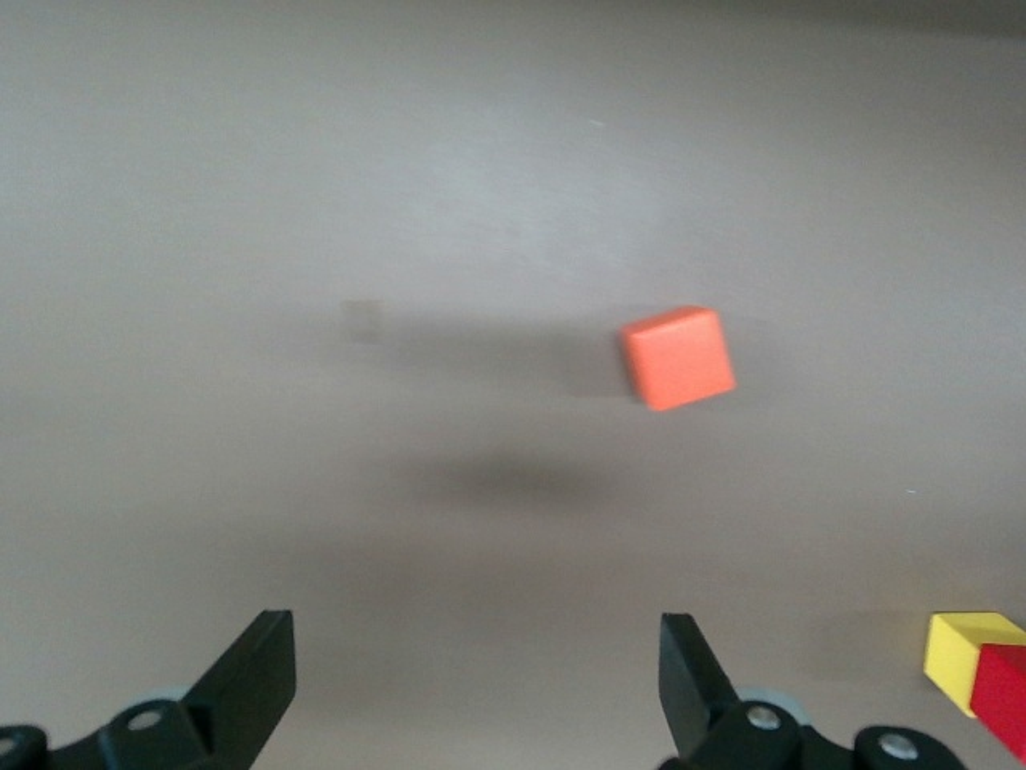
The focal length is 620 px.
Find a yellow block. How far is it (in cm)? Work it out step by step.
Pixel: (956, 632)
Opposite edges: (939, 686), (990, 613)
Size in the image = √((990 − 939)² + (686 − 613)²) = 89 px
True size ≈ 6.4 cm
Distance from the camera = focal length × true size ÷ size in the image = 620 × 6.4 ÷ 89 = 44.6 cm
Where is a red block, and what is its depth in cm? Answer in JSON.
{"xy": [999, 690], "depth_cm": 38.4}
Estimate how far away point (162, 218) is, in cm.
39.2
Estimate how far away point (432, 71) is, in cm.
37.3
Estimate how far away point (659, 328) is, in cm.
36.5
